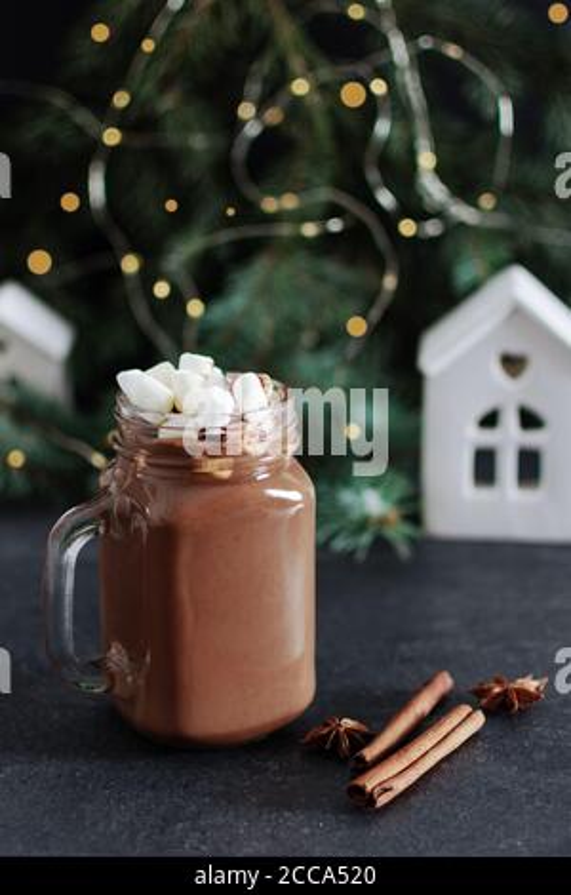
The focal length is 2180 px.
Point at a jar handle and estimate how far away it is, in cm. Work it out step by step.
Location: (65, 595)
Endpoints: (69, 682), (73, 509)
Size in pixels = √((73 - 69)² + (682 - 509)²) = 173 px
Actual size ≈ 6.5 cm
Depth = focal length · actual size / size in pixels = 2180 · 6.5 / 173 = 81.9 cm
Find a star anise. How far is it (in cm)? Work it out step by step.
Location: (509, 694)
Endpoints: (476, 696), (545, 686)
Size in pixels = √((545 - 476)² + (696 - 686)²) = 70 px
Actual size ≈ 2.7 cm
Depth = focal length · actual size / size in pixels = 2180 · 2.7 / 70 = 84.1 cm
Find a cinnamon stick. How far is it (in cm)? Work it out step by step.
Location: (413, 768)
Endpoints: (356, 802), (484, 715)
Size in pixels = √((484 - 356)² + (802 - 715)²) = 155 px
Actual size ≈ 5.6 cm
Depth = focal length · actual size / size in pixels = 2180 · 5.6 / 155 = 78.8 cm
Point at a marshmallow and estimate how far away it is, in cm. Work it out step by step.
Location: (145, 391)
Endpoints: (118, 374), (172, 408)
Size in pixels = √((172 - 118)² + (408 - 374)²) = 64 px
Actual size ≈ 2.3 cm
Depth = focal length · actual size / size in pixels = 2180 · 2.3 / 64 = 78.3 cm
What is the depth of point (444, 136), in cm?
111.7
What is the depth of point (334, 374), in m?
1.08
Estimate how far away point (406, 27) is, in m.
1.08
